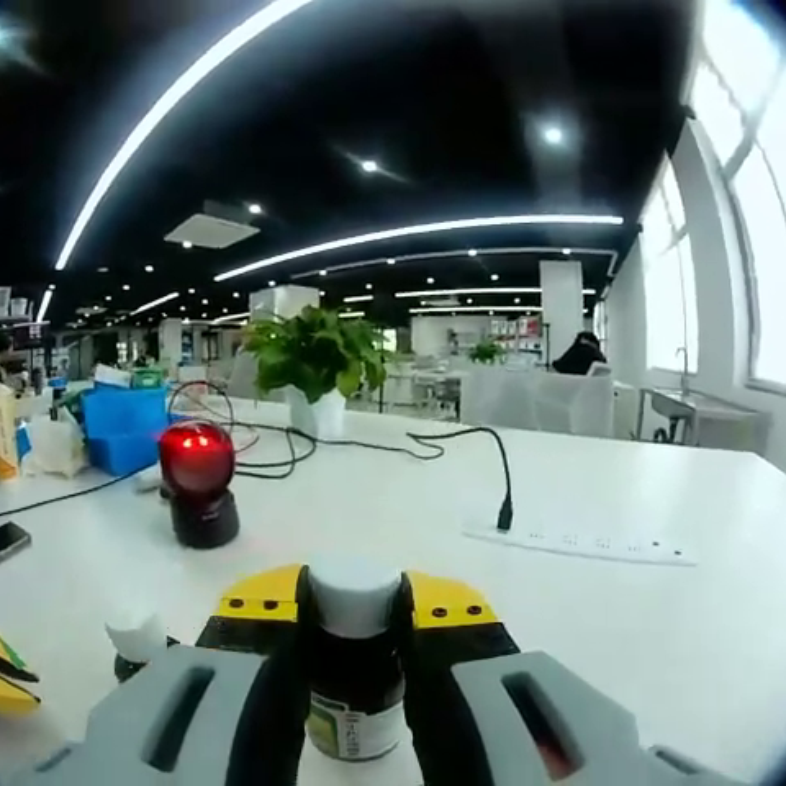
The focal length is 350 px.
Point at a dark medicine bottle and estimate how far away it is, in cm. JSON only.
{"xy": [344, 639], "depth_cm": 8.3}
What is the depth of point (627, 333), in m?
3.604
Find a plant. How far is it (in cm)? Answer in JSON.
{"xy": [315, 351], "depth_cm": 74.7}
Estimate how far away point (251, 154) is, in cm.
243.1
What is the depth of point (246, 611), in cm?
7.3
